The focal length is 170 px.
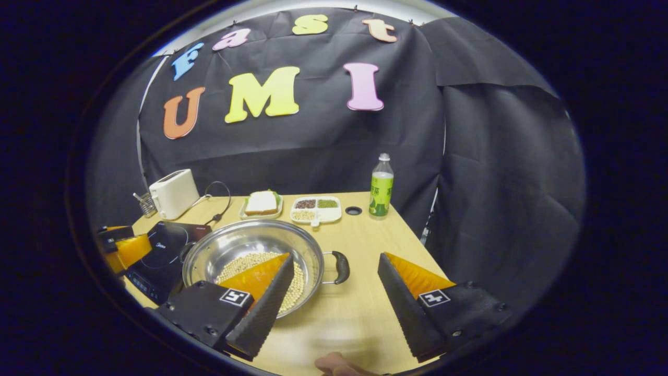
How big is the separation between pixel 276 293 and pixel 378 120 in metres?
0.786

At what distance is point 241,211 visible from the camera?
1.695ft

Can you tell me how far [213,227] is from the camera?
42.9 centimetres

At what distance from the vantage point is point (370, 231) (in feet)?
1.443

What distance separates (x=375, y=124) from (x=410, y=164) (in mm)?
285

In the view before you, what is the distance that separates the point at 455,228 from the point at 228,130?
1.208 meters

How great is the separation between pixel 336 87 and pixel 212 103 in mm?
623

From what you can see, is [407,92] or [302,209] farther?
[407,92]

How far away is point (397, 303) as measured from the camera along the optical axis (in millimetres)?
80

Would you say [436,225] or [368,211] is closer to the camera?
[368,211]

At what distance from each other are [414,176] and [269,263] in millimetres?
818

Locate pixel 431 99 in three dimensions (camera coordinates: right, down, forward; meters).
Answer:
(0.491, -0.533, 0.624)

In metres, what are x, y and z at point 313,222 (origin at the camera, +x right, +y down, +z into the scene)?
(-0.062, 0.097, 0.467)

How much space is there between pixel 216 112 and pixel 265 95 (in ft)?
0.887

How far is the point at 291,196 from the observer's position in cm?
66.6

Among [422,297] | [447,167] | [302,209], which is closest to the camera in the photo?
[422,297]

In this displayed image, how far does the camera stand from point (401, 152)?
746mm

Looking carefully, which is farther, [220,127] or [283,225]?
[220,127]

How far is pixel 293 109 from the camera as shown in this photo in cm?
65.5

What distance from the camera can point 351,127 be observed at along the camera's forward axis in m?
0.700

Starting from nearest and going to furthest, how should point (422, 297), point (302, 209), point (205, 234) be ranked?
point (422, 297), point (205, 234), point (302, 209)

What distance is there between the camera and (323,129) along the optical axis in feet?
2.281

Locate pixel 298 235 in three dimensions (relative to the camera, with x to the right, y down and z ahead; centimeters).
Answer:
(-7.2, 9.8, 31.5)
